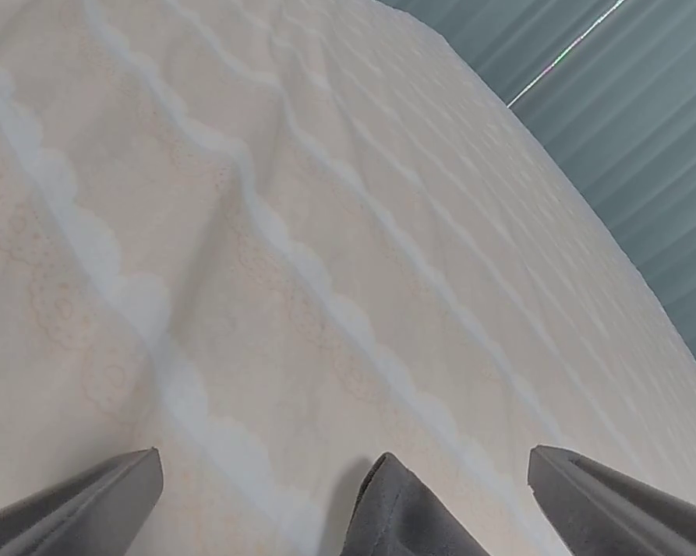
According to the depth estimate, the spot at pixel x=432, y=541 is 11.4 centimetres from the camera.
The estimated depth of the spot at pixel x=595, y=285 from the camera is 50.3 centimetres.
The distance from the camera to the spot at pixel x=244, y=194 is 16.7 centimetres.
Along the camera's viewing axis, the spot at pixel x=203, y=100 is 19.1 centimetres out.
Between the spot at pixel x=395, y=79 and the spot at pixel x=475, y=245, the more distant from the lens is the spot at pixel x=395, y=79.
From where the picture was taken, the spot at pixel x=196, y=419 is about 10.9 centimetres away.
